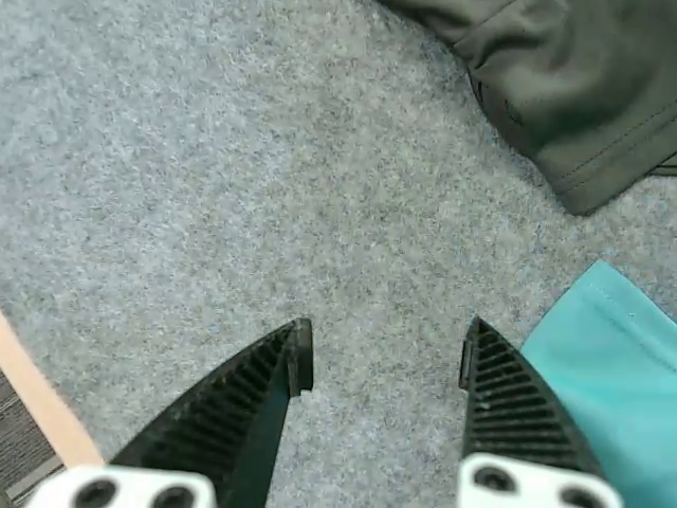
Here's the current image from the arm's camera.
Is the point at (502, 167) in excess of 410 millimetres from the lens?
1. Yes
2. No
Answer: 2.
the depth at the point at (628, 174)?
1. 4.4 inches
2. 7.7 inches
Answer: 2.
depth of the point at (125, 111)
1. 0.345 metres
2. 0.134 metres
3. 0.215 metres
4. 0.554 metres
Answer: 3.
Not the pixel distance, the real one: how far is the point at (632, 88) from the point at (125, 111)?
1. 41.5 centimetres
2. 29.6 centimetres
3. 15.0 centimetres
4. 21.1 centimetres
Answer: 4.
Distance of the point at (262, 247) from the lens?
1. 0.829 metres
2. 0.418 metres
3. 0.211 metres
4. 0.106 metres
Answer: 3.
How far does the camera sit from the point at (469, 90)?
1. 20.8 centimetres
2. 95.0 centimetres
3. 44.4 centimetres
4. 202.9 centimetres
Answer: 1.
